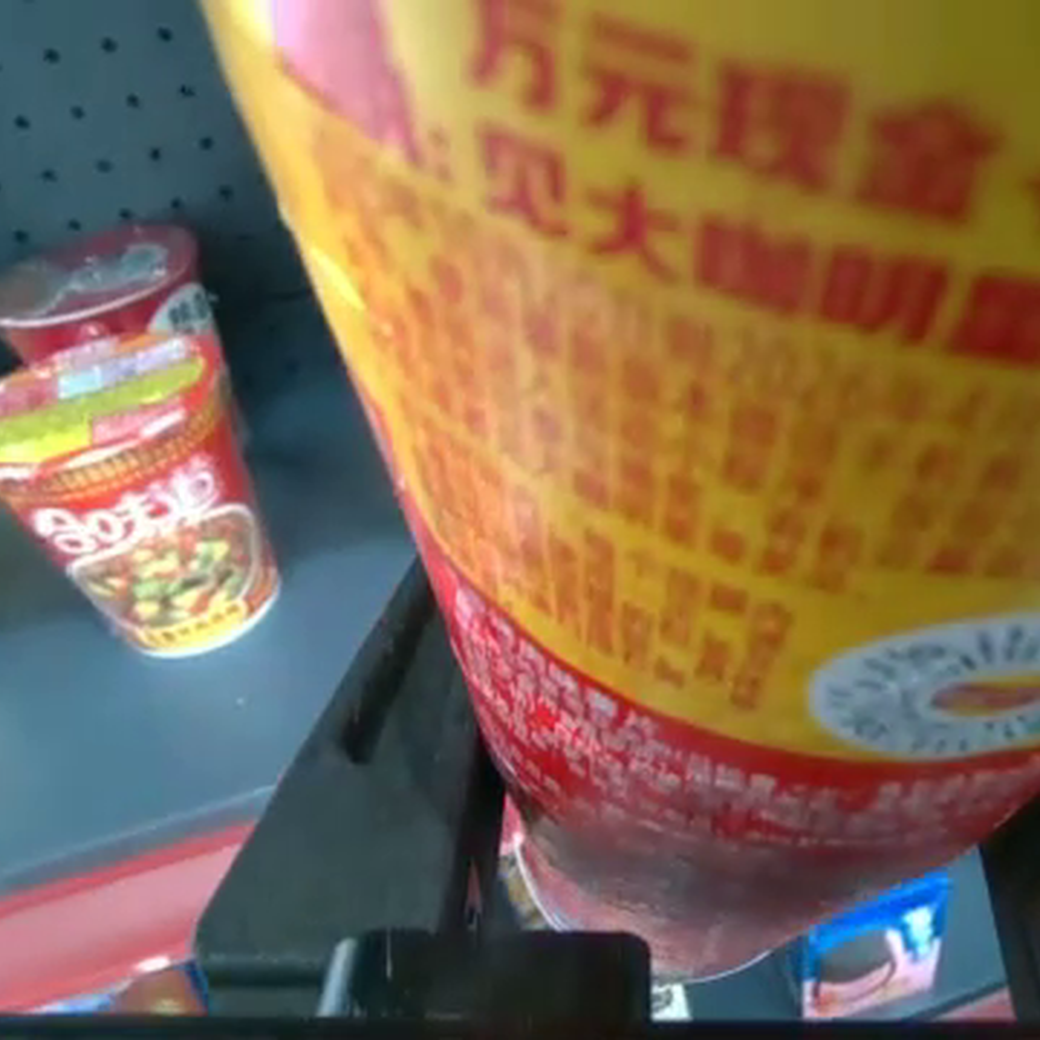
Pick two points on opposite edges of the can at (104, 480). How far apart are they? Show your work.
Actual size: about 12.3 cm
Endpoints: (69, 349), (151, 653)
Size in pixels = sqrt((151 - 69)^2 + (653 - 349)^2) = 315 px
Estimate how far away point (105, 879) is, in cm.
31.9
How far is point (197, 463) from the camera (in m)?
0.339
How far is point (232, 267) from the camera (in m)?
0.512
